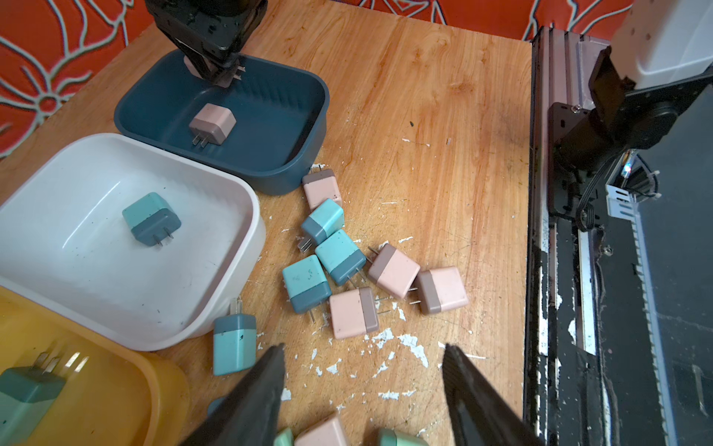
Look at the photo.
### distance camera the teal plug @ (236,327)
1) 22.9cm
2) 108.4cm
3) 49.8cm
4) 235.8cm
1

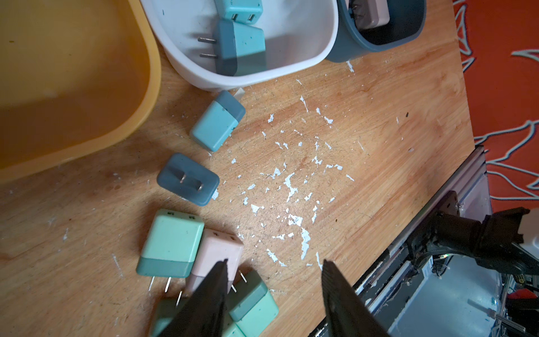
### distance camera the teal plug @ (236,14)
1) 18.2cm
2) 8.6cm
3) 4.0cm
1

